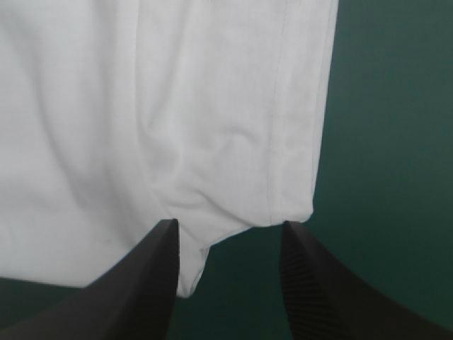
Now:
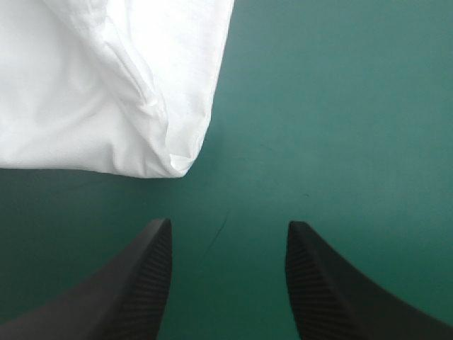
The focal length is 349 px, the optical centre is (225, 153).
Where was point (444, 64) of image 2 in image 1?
out of view
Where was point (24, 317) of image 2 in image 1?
on the gripper
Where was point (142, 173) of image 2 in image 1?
hidden
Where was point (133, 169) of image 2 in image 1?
hidden
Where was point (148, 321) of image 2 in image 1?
on the gripper
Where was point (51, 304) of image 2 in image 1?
on the gripper
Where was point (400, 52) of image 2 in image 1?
out of view
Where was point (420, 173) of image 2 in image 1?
out of view
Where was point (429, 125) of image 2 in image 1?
out of view
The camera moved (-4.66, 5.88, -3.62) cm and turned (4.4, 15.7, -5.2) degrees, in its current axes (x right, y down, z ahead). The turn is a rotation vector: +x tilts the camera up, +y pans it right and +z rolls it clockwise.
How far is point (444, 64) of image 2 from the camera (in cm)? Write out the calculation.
Same point in image 1: out of view, so can't triangulate
Estimated depth ~ 24.6 cm
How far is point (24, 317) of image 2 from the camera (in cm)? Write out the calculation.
Same point in image 1: it moves with the camera, so can't triangulate
Estimated depth ~ 6.5 cm
